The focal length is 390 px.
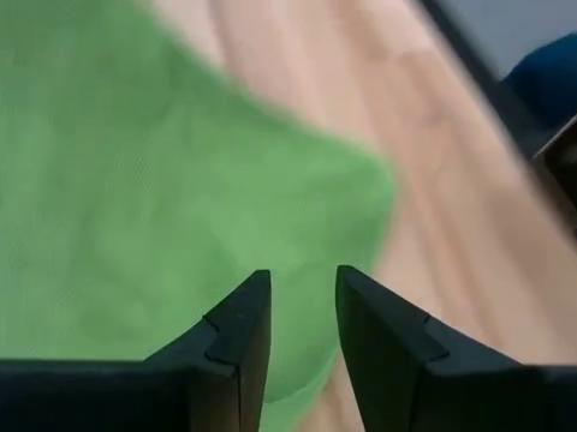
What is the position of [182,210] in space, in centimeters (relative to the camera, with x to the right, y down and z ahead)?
(-5.8, -0.3, 21.1)

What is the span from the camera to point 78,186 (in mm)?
212

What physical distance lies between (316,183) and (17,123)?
0.590 feet

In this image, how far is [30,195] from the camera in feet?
0.681

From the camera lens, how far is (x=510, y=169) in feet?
0.711

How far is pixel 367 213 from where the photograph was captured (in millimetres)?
210

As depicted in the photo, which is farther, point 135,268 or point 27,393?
point 135,268

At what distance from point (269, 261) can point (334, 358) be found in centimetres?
5.6

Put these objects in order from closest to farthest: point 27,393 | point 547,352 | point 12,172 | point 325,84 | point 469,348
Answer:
point 27,393 < point 469,348 < point 547,352 < point 12,172 < point 325,84

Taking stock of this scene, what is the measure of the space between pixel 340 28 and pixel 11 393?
29.0cm

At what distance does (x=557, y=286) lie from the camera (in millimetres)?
187

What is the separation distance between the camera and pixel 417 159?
0.733 feet

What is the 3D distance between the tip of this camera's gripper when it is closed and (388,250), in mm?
101

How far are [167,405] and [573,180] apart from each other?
0.694 ft

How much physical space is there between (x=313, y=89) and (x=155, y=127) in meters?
0.102

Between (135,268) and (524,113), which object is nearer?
(135,268)

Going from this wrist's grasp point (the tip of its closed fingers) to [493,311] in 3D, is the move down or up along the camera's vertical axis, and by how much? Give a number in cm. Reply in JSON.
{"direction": "down", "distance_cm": 2.4}

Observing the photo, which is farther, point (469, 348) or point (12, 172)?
point (12, 172)

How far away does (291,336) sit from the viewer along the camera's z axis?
0.182 m

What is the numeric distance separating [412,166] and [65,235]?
0.192 m

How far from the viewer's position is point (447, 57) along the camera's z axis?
25.7 centimetres

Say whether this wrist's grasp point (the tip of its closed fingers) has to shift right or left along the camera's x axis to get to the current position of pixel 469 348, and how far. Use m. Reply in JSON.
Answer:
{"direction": "right", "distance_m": 0.024}

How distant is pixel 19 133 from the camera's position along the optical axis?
0.220 meters

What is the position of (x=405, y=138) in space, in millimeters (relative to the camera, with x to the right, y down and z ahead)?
(68, -45, 230)

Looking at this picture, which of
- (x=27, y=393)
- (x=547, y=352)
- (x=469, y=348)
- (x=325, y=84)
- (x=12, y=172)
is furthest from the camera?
(x=325, y=84)

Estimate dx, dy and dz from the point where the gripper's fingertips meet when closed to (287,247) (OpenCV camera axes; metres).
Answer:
(-0.006, -0.004, 0.093)

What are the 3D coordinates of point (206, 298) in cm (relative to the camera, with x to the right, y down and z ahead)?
(-4.1, 4.1, 19.0)
